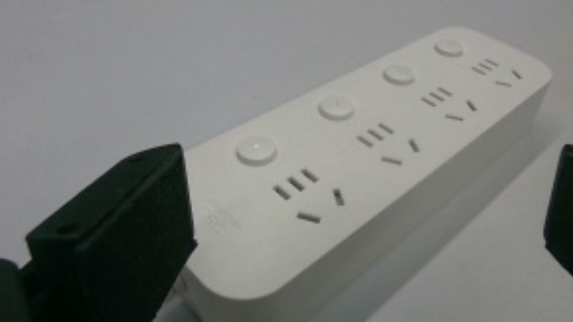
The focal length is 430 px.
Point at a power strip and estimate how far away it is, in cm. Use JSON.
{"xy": [319, 180], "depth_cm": 15.2}
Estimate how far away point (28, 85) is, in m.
0.23
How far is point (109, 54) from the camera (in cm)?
25.8
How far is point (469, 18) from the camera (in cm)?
33.2
